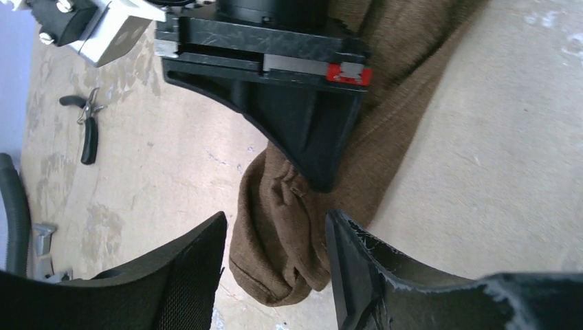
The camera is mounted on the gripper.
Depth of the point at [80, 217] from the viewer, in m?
0.381 metres.
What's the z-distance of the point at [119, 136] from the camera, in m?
0.347 metres.
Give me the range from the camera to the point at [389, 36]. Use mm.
157 millimetres.
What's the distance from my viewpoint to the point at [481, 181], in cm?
17.2 centimetres.
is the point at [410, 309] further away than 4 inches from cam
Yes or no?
No.
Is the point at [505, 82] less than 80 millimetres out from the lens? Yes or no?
No.
